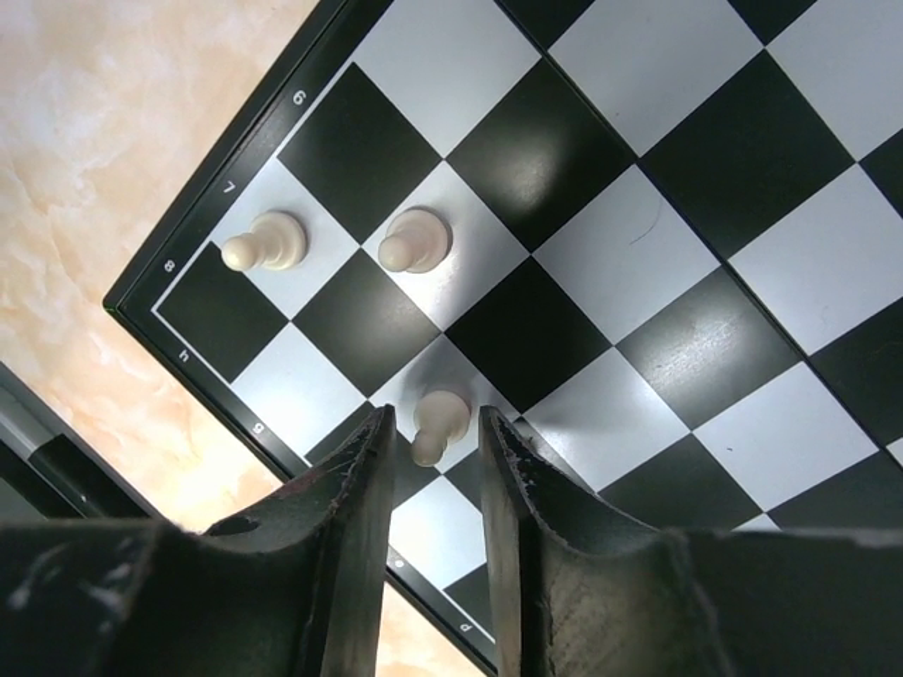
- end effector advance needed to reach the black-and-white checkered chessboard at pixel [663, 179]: 1.1 inches.
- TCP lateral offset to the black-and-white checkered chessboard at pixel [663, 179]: Right by 2.1 inches.
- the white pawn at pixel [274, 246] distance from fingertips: 2.4 inches.
